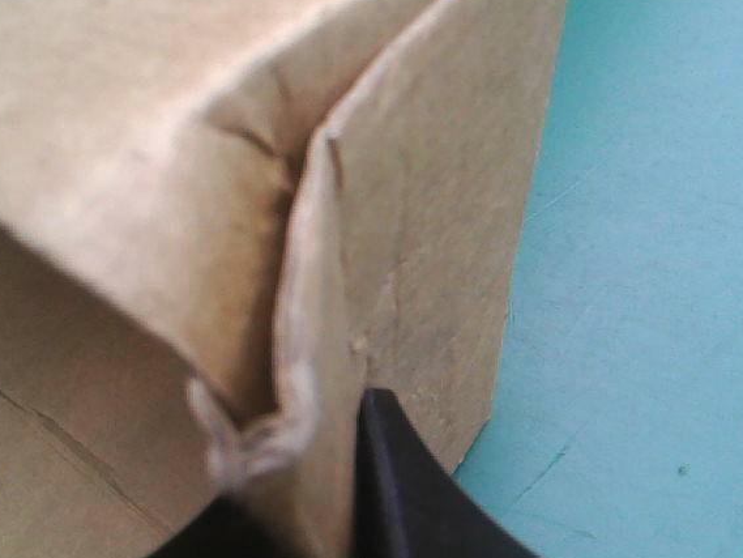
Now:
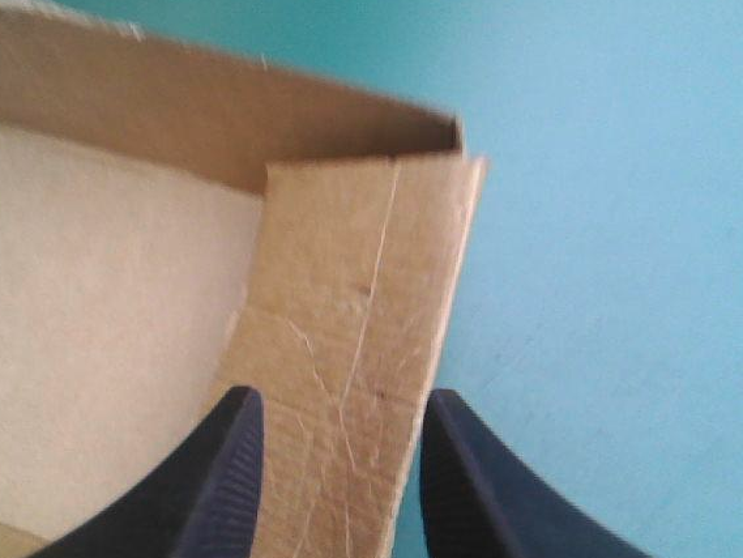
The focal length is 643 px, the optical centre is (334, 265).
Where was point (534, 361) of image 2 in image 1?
[586, 213]
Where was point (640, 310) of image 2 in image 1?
[709, 169]
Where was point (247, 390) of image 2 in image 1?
on the gripper
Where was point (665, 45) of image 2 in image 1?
out of view
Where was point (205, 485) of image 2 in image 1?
on the gripper
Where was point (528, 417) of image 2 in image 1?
[574, 265]
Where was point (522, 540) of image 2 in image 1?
on the gripper
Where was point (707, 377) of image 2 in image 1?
out of view
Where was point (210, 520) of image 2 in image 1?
on the gripper
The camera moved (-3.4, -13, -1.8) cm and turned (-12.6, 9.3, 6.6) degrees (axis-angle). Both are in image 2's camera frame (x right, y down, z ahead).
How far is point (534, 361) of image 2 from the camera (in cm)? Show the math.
In image 1: (586, 213)
Lens distortion: small
Corrected for the turn = (586, 213) rotated by (12.6, -9.3, -6.6) degrees = (465, 49)
Parallax in y = 49 - 361 = -312 px
Pixels from centre = 49 - 265 = -216 px
Depth = (focal length * move down - pixels from centre * move ahead) / parallax = (643 * (-13) - (-216) * (-1.8)) / (-312) = (-8359 - 388.8) / (-312) = -8747.8 / (-312) = 28.0 cm
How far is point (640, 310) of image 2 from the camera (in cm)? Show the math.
In image 1: (709, 169)
Lens distortion: small
Corrected for the turn = (709, 169) rotated by (12.6, -9.3, -6.6) degrees = (578, -7)
Parallax in y = -7 - 310 = -317 px
Pixels from centre = -7 - 265 = -272 px
Depth = (focal length * move down - pixels from centre * move ahead) / parallax = (643 * (-13) - (-272) * (-1.8)) / (-317) = (-8359 - 489.6) / (-317) = -8848.6 / (-317) = 27.9 cm
